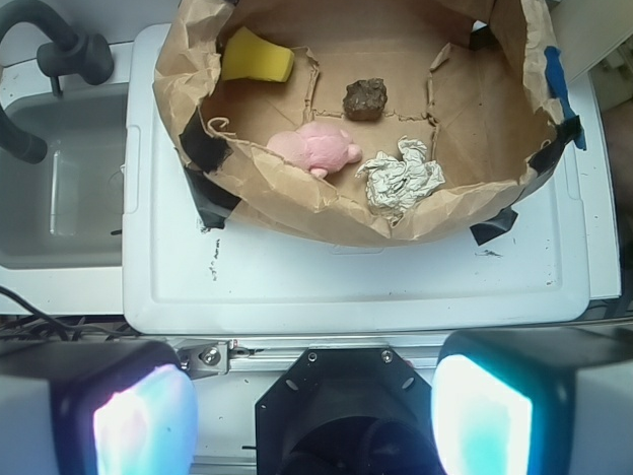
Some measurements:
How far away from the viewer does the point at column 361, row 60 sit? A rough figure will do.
30 centimeters
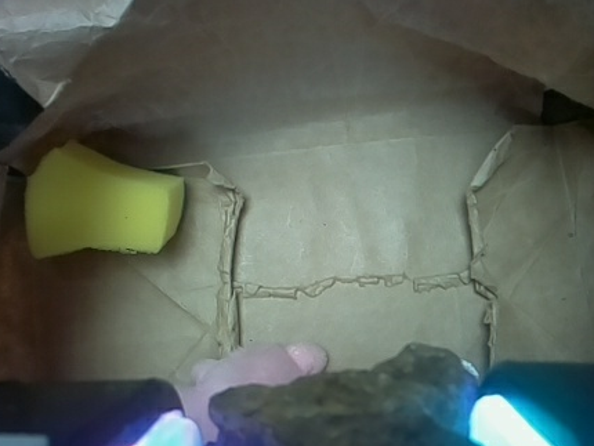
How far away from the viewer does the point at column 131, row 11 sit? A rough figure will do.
11 centimeters
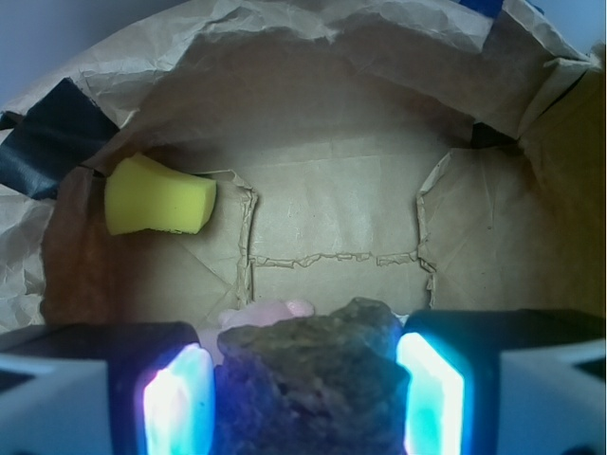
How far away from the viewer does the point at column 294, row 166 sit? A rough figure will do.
19 centimeters
